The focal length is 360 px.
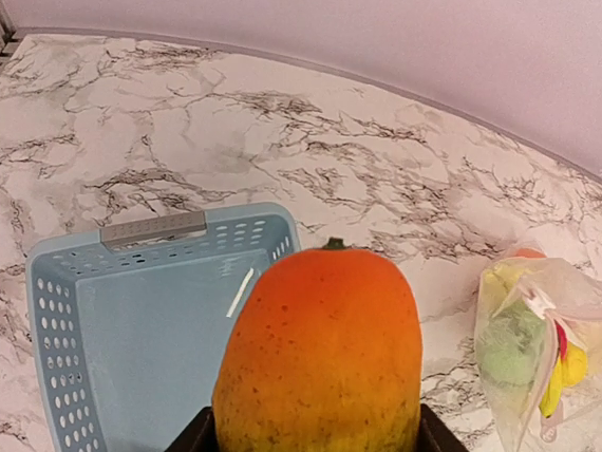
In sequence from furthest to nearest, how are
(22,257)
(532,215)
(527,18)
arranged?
1. (532,215)
2. (527,18)
3. (22,257)

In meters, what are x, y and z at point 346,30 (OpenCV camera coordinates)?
(0.055, -0.243, 0.395)

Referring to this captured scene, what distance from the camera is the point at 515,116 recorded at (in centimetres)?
47.7

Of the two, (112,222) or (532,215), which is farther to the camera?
(532,215)

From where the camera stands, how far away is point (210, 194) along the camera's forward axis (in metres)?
0.347

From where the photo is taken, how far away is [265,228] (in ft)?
0.937

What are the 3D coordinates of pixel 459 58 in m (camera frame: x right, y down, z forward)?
(0.207, -0.223, 0.403)

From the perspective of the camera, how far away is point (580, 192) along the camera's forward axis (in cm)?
50.4

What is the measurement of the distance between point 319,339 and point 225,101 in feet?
1.201

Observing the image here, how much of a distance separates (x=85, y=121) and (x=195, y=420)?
0.375 meters

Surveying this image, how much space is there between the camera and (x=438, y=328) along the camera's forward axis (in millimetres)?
358

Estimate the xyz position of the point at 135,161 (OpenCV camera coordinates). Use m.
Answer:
(-0.171, -0.068, 0.340)

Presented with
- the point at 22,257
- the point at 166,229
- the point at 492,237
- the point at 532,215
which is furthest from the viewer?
the point at 532,215

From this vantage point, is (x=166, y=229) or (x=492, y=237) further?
(x=492, y=237)

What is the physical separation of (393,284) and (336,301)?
16 mm

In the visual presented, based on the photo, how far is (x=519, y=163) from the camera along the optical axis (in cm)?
47.4

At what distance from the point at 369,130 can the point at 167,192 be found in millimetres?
244

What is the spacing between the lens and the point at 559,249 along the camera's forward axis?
1.456ft

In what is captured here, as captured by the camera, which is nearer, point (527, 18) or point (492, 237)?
point (527, 18)

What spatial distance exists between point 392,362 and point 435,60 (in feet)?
1.490

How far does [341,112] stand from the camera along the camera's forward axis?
1.367 feet

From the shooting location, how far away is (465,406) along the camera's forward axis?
13.20 inches

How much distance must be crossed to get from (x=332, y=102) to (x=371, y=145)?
0.071 metres
